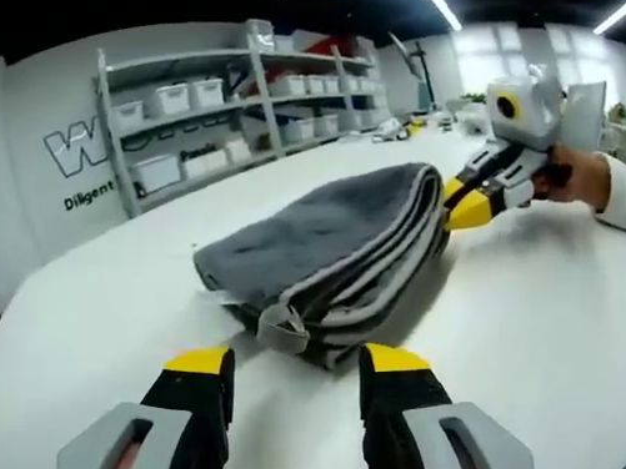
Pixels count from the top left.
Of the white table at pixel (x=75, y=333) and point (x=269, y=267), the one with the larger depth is the white table at pixel (x=75, y=333).
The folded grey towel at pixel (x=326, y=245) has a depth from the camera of 19.0 centimeters.
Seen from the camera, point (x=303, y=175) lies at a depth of 75.7 centimeters.
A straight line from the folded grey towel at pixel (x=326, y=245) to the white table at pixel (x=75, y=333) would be 31.8 centimeters long.
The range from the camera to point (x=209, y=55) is 186.5 centimeters.
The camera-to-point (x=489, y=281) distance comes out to 18.5 centimeters.
